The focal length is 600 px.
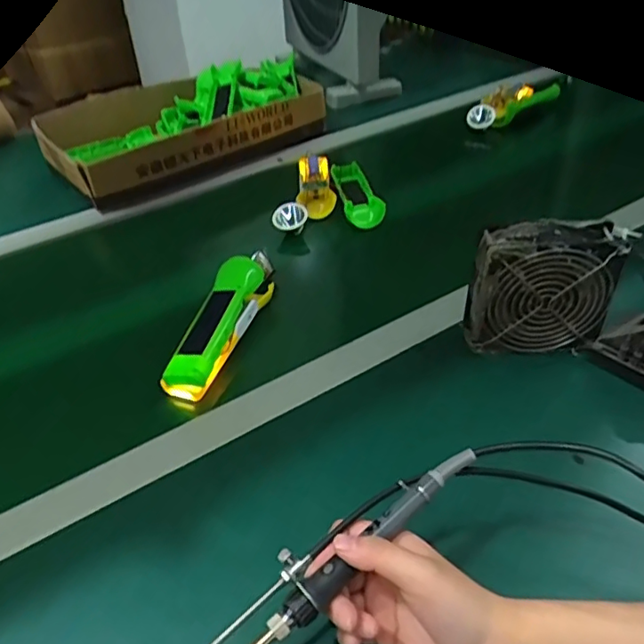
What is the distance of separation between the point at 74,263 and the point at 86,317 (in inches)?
3.65

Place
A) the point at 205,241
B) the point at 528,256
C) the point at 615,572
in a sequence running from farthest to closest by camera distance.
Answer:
the point at 205,241 > the point at 528,256 > the point at 615,572

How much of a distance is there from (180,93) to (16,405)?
59.3 cm

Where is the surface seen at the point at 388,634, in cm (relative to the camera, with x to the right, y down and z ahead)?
(4.1, 19.2, 36.6)

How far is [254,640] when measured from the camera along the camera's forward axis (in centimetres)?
32.8

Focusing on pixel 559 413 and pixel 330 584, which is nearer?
pixel 330 584

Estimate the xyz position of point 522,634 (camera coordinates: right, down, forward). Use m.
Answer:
(0.109, 0.170, 0.324)

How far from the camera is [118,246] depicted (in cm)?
86.8

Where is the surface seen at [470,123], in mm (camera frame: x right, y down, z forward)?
(261, -348, 1043)

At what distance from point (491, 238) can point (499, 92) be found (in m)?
0.67

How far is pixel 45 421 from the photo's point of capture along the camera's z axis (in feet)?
3.31

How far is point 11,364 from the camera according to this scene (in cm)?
99.2

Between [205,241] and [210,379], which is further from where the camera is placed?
[205,241]

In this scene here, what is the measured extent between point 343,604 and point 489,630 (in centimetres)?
8.0

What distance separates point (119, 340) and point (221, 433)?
0.50m

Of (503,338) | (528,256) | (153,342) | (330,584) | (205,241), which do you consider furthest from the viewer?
(153,342)

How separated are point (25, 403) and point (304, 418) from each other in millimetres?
681

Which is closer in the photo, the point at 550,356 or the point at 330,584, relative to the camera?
the point at 330,584

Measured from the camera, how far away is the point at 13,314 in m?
0.96

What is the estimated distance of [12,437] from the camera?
3.317 ft

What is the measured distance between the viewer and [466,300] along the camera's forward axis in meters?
0.60

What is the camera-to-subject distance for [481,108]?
3.310 feet

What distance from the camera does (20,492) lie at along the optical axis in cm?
103.0
